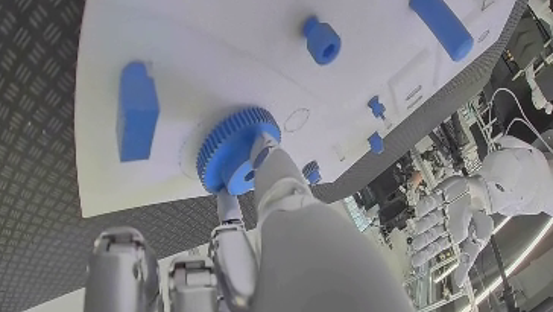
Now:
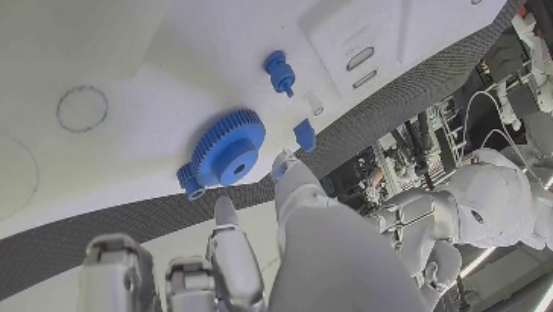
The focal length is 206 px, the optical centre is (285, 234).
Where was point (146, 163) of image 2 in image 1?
[294, 158]
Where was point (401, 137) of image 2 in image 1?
[438, 138]
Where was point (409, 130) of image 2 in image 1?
[444, 130]
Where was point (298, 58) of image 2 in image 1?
[383, 97]
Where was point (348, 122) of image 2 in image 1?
[399, 131]
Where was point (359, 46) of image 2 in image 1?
[413, 85]
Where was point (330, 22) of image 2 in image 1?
[401, 78]
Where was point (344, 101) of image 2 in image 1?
[399, 116]
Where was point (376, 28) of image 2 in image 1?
[422, 74]
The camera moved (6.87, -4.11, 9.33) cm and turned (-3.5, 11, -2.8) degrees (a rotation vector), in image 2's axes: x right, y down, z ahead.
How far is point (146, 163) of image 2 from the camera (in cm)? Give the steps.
Match in image 1: (294, 158)
Lens distortion: too large to triangulate
Estimated depth ≈ 12.1 cm
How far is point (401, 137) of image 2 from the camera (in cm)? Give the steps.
Match in image 1: (438, 138)
Lens distortion: too large to triangulate
Estimated depth ≈ 68.2 cm
